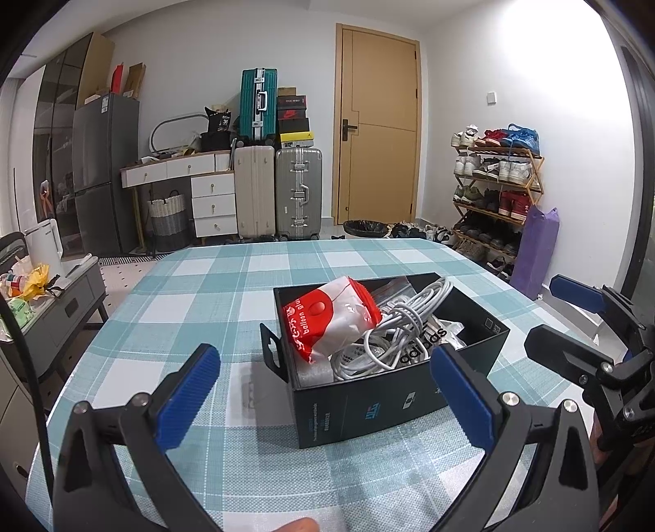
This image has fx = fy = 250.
### How far do you reckon point (377, 160) is from point (407, 467) (m)? Reply in plain English.
The segment joining point (377, 160) and point (407, 467) has a length of 2.52 meters.

### How far do you reckon point (130, 200) is from point (416, 131) (m)? Reply in plain English.
The segment joining point (130, 200) and point (416, 131) has a length of 2.80 meters.

### How far do you reckon point (297, 415) is from point (335, 116) (m)? Reply in plain English.
The segment joining point (297, 415) and point (335, 116) has a length of 2.42 meters.

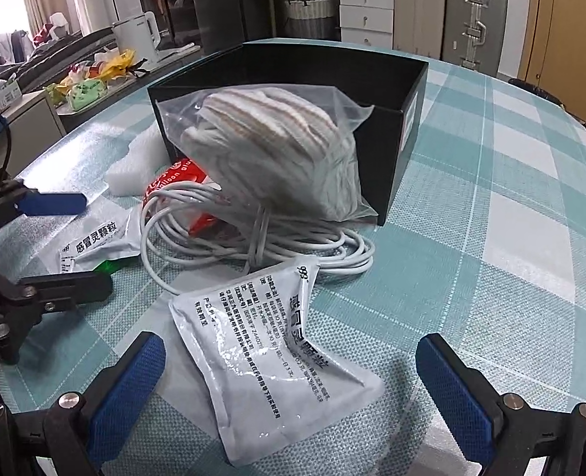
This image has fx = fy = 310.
### How far do you reckon point (314, 82) is from point (137, 389) (m)? Reply in plain English.
The segment joining point (314, 82) and point (137, 389) has a length of 0.26 meters.

### How far do you reckon point (259, 97) is from point (237, 32) (m)? Reply in plain English.
The segment joining point (259, 97) and point (237, 32) has a length of 2.42 meters.

### How far do you reckon point (196, 171) is from point (40, 186) (m)? Reply in plain English.
The segment joining point (196, 171) and point (40, 186) has a length of 0.23 meters.

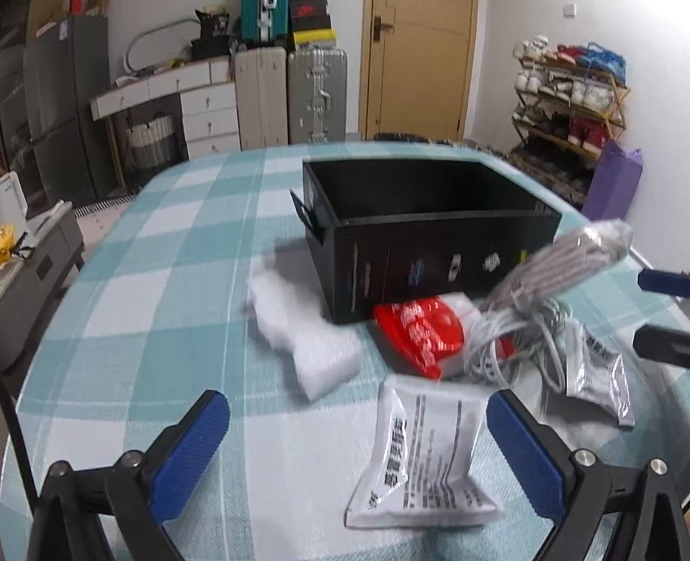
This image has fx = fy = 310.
### How far do you reckon point (263, 206) is from point (214, 477) (m)? Reply in plain English.
The segment joining point (263, 206) and point (214, 477) has a length of 0.29 meters.

### How far do you reckon point (235, 439) is from point (463, 474) (m)? Reply in plain English.
The segment joining point (235, 439) and point (463, 474) has a length of 0.11 meters.

### How far do you reckon point (147, 268) is from point (446, 92) (m)? Reply in plain English.
The segment joining point (147, 268) and point (446, 92) has a length of 2.62 meters.

